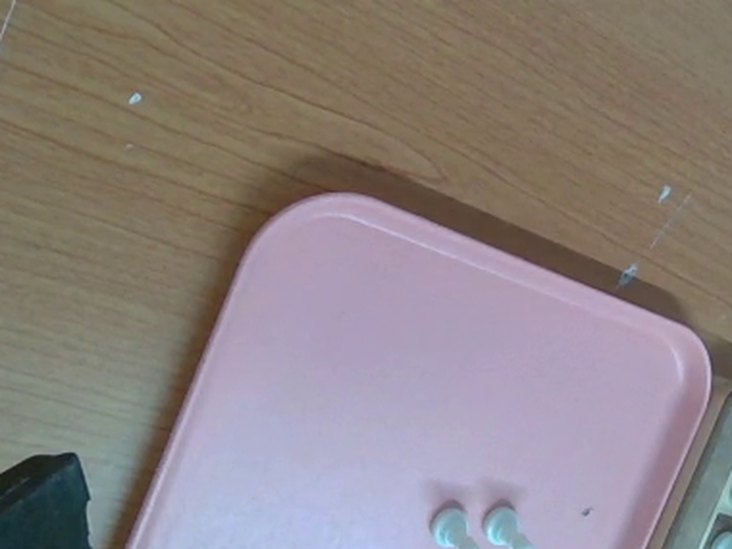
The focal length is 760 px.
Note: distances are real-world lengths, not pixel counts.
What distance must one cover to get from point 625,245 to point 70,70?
21.8 cm

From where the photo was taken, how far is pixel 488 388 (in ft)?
0.983

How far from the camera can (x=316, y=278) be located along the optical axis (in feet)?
0.863

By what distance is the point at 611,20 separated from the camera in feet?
0.919

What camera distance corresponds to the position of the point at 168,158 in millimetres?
240

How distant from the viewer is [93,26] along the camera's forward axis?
0.223m

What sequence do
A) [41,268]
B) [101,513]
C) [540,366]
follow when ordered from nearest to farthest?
[41,268], [101,513], [540,366]

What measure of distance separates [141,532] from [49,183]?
4.64 inches

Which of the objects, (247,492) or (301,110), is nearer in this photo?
(301,110)

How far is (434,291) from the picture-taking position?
0.919 feet

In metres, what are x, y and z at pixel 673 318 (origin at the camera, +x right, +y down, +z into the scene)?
(0.138, 0.020, 0.328)

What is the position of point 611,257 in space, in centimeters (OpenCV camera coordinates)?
(10.3, -0.7, 30.8)

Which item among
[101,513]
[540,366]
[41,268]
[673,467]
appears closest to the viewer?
[41,268]

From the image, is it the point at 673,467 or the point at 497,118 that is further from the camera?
the point at 673,467

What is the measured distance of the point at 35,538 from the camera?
0.089 metres

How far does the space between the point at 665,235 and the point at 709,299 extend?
0.043 meters

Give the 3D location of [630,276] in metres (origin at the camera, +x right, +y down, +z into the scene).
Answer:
(0.113, 0.001, 0.315)

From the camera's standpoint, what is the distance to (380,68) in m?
0.255

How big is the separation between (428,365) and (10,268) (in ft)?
0.476

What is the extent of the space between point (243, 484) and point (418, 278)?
95 mm

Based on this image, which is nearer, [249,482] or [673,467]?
[249,482]

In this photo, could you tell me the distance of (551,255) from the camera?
0.298 metres

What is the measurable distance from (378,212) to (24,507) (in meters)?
0.183
